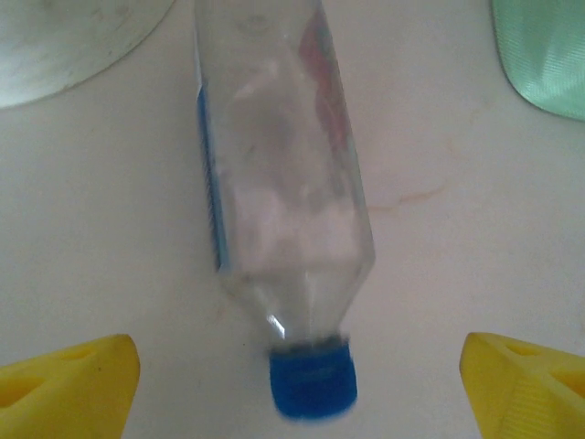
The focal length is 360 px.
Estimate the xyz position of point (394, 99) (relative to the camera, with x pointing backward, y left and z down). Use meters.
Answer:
(-0.193, -0.055, -0.065)

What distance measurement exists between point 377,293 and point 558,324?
0.10 m

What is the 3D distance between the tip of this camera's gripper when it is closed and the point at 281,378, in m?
0.03

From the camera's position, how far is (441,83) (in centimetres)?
20.2

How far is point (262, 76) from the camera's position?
0.12 metres

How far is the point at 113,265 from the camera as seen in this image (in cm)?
14.8

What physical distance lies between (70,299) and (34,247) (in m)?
0.03

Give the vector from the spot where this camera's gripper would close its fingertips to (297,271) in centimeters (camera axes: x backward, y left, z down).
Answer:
(-2.3, 0.0, -1.8)

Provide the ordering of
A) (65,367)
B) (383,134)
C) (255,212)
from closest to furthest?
(65,367), (255,212), (383,134)

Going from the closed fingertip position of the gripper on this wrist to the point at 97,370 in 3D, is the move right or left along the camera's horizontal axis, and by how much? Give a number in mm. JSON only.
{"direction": "left", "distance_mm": 44}

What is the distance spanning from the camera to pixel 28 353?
0.14m

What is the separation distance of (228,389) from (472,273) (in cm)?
13.1

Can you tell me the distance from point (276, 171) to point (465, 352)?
75 millimetres

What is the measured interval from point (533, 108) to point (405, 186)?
104mm

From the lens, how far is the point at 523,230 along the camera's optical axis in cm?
19.6

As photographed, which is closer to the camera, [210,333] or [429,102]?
[210,333]

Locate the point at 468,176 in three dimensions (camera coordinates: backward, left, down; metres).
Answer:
(-0.194, -0.095, -0.023)

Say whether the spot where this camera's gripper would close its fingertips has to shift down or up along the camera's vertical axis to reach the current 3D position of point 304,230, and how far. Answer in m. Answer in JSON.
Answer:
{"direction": "up", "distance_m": 0.031}

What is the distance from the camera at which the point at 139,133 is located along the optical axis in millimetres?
160

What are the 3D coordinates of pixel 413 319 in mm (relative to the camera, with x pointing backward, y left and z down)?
(-172, -58, 48)

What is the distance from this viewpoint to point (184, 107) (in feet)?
0.55

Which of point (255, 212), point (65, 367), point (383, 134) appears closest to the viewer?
point (65, 367)

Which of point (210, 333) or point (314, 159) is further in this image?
point (210, 333)

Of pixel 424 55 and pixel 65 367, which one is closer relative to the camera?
pixel 65 367

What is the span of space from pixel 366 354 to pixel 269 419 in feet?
0.17

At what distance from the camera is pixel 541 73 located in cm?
19.4

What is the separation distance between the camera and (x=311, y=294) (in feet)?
0.40
